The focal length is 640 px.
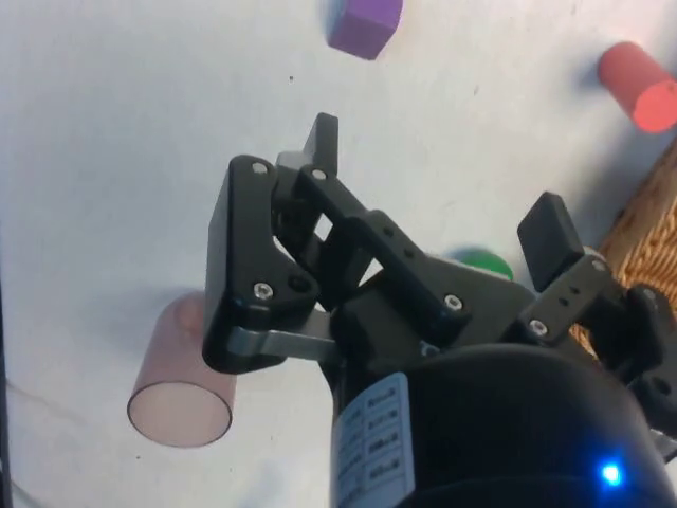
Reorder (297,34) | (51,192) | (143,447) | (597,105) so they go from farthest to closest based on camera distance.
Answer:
1. (143,447)
2. (51,192)
3. (597,105)
4. (297,34)

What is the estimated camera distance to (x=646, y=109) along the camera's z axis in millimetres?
345

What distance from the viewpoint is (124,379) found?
553 millimetres

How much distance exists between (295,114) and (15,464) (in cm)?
45.8

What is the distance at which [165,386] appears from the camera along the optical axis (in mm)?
413

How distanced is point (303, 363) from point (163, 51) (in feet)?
0.899

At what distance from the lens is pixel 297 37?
379 mm

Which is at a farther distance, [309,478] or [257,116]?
[309,478]

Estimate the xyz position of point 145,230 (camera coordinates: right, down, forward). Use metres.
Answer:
(-0.139, -0.025, 0.460)

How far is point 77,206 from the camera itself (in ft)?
1.468

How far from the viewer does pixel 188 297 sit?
494mm

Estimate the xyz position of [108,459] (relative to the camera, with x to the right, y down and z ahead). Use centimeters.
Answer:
(-22.2, 18.7, 62.1)

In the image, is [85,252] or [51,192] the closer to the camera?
[51,192]

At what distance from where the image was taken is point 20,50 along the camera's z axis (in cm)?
38.2

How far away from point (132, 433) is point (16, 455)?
0.120 metres

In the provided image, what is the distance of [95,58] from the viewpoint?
1.265ft

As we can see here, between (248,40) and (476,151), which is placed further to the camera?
(476,151)

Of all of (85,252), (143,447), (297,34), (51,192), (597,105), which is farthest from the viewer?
(143,447)

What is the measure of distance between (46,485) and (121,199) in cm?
36.1

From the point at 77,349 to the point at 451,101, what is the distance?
0.356 m

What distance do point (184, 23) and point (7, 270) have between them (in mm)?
237

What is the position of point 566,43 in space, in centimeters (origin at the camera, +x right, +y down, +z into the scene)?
(13.3, -13.1, 38.3)

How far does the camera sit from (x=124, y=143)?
0.419m
